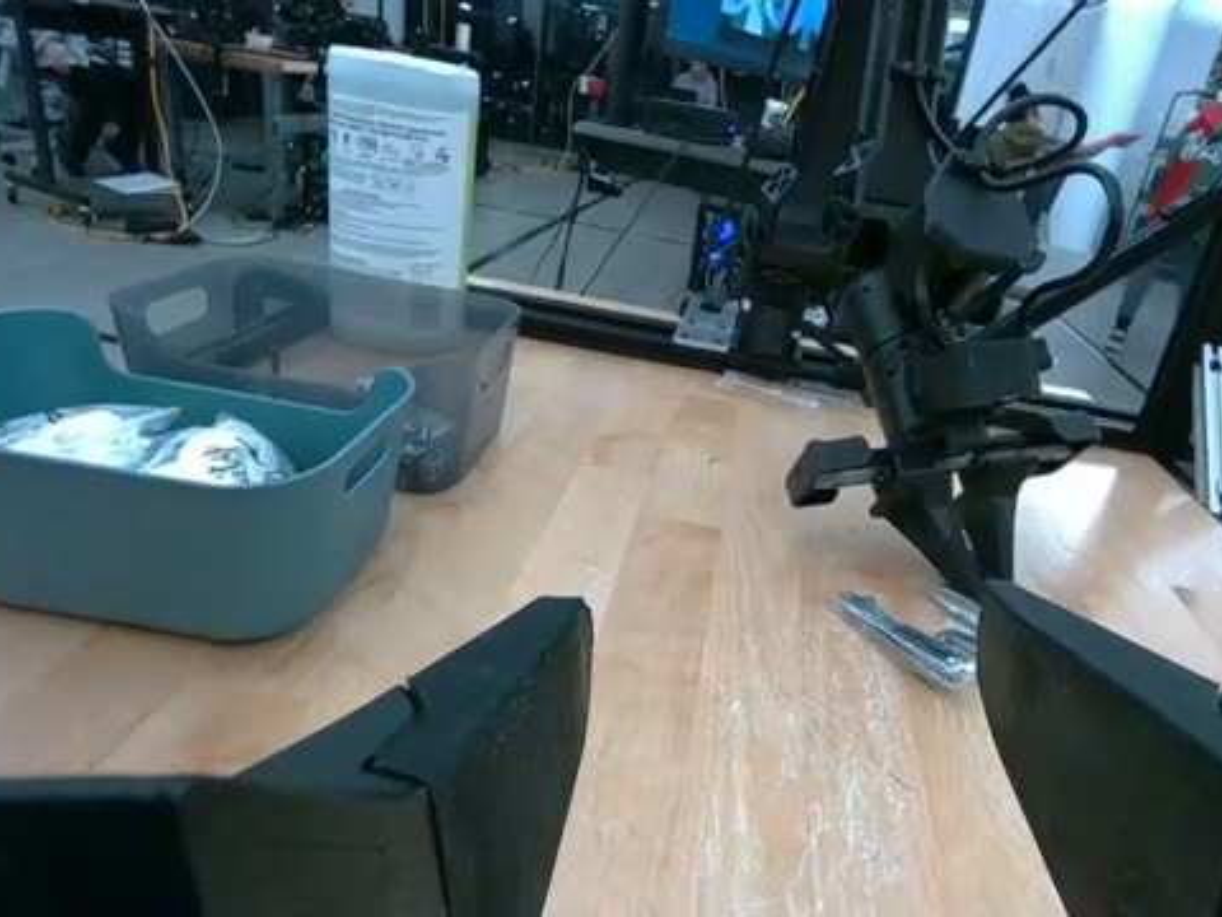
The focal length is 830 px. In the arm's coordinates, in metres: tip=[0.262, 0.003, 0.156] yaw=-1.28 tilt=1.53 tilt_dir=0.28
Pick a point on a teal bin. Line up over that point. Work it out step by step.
Teal bin: at (19, 531)
Going straight down, the gripper lands: below the image
Offset right in the image ≈ -0.243 m
Offset up in the image ≈ 0.170 m
Image right, in the arm's axes = (cos(yaw), sin(yaw)) = (cos(-1.28), sin(-1.28)) = (0.287, -0.958)
Image up, in the arm's axes = (-sin(yaw), cos(yaw)) = (0.958, 0.287)
Move = offset right × image right + offset up × image up = -0.243 × (0.287, -0.958) + 0.170 × (0.958, 0.287) = (0.093, 0.282) m
Goal = tip + move = (0.262, 0.003) + (0.093, 0.282) = (0.355, 0.285) m
Distance to move = √(0.093² + 0.282²) = 0.297 m
Lined up to begin with (within 0.02 m)? 0.297 ≥ 0.02, so no
